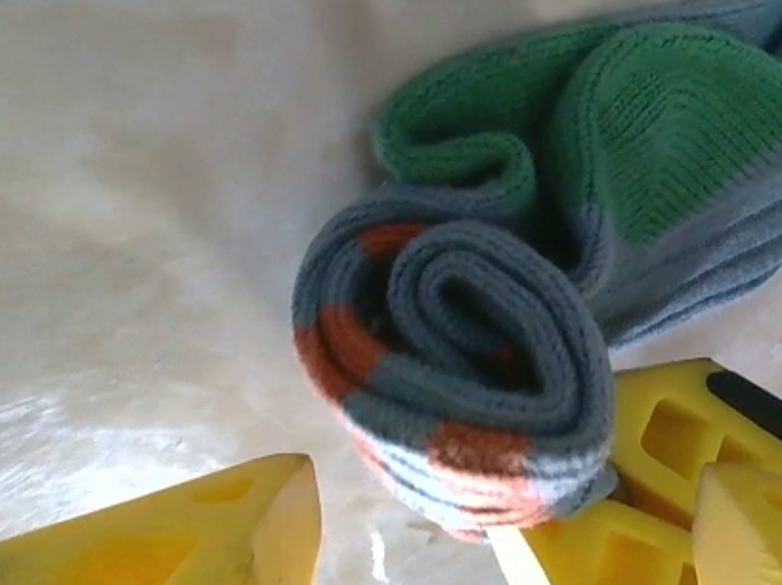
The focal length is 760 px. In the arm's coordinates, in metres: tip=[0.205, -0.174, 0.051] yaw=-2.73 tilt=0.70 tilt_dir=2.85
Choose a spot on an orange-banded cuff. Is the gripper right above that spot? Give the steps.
Orange-banded cuff: pixel (480, 448)
Spot straight below the gripper: (366, 275)
Error right in the image ≈ -0.002 m
Error up in the image ≈ 0.014 m, after correcting for the viewing angle (in raw pixels, the point is below the landing spot)
Image right, in the arm's axes = (cos(yaw), sin(yaw)) = (cos(-2.73), sin(-2.73)) = (-0.916, -0.400)
Image up, in the arm's axes = (-sin(yaw), cos(yaw)) = (0.400, -0.916)
Move = error right · image right + error up · image up = -0.002 · (-0.916, -0.400) + 0.014 · (0.400, -0.916) = (0.007, -0.012) m
Goal = tip + move = (0.205, -0.174) + (0.007, -0.012) = (0.212, -0.186) m
Distance to move = √(0.007² + (-0.012)²) = 0.014 m
Lined up (within 0.02 m)? 0.014 < 0.02, so yes
